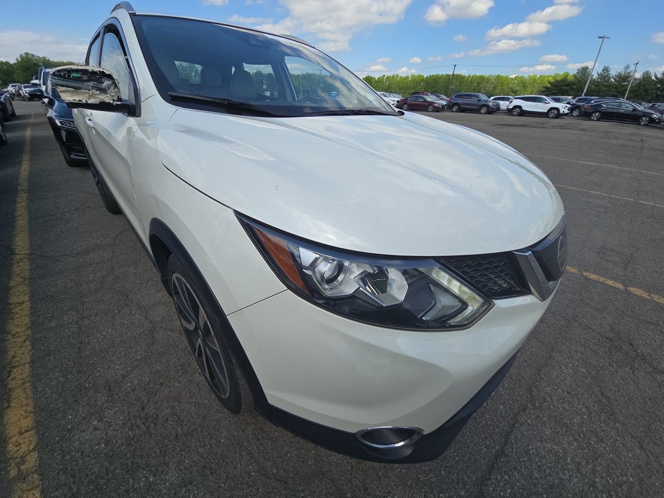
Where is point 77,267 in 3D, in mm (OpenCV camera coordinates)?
(-2090, 148, 2859)

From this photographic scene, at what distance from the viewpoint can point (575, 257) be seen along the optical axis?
3.35m

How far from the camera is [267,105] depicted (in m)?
1.88

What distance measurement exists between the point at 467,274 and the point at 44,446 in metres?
1.87

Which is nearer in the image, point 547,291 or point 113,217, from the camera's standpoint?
point 547,291

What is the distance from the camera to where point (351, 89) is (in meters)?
2.52

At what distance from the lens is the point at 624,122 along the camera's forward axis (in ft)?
81.3

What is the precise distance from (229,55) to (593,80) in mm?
80487

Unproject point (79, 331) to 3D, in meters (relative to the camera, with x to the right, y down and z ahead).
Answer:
(-1.56, 0.51, 2.15)

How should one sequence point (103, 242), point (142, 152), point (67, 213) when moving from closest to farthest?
point (142, 152)
point (103, 242)
point (67, 213)

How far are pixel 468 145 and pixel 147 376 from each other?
2093 millimetres

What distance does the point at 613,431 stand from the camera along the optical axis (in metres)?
1.67

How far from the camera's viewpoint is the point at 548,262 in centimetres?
126

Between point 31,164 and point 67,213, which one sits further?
point 31,164

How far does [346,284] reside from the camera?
1.02 m

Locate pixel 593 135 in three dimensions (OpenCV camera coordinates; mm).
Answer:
(10842, -4728, 14430)

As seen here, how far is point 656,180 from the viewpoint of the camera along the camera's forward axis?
21.5ft

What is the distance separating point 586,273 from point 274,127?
3.03m

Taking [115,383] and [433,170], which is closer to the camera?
[433,170]

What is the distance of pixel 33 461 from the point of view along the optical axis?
4.70 feet

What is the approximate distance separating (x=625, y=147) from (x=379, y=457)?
1423 cm

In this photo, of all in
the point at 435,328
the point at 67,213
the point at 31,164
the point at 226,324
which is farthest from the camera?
the point at 31,164

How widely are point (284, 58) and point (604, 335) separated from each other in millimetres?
2904
